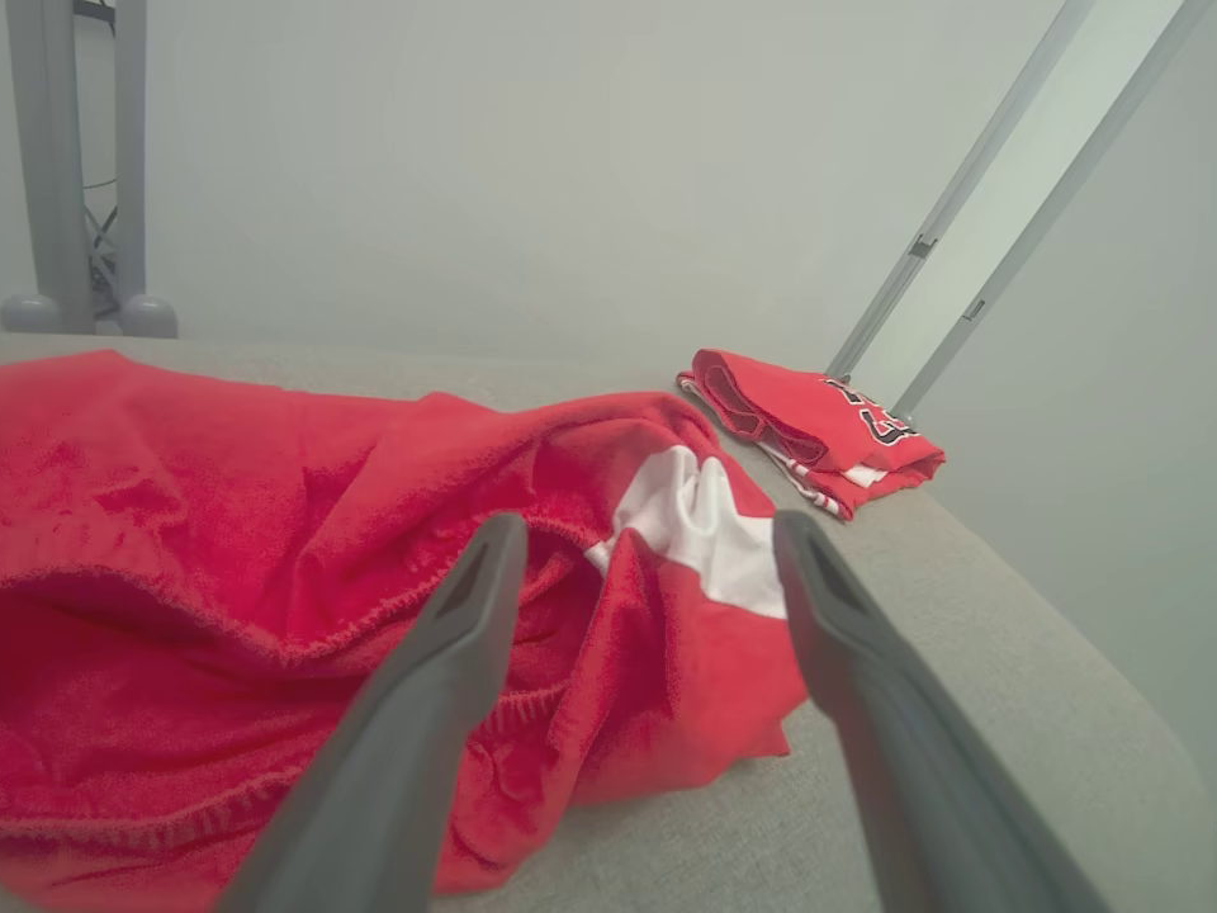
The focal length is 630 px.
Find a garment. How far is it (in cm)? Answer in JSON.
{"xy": [848, 452], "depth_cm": 45.2}
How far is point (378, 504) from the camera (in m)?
0.166
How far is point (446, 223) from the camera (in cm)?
59.2
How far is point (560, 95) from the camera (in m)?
0.567
